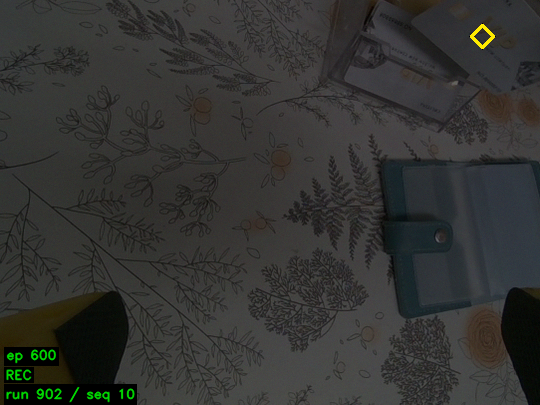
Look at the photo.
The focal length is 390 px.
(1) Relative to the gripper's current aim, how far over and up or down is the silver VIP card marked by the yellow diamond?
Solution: right: 9.8 centimetres and up: 4.2 centimetres
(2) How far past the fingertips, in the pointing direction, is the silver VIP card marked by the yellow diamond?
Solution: 16.1 centimetres
